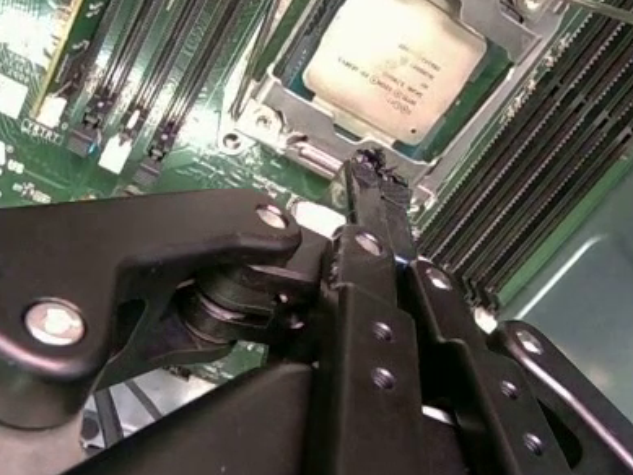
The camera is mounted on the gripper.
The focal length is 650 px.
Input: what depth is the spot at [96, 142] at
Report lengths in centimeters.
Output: 18.6 centimeters
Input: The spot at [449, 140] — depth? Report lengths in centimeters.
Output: 20.4 centimeters
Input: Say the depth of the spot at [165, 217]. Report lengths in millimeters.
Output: 99 millimeters
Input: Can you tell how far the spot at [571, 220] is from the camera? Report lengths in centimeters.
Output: 22.0 centimeters
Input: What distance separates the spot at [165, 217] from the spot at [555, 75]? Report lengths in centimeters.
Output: 14.0 centimeters
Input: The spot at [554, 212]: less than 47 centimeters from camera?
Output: yes
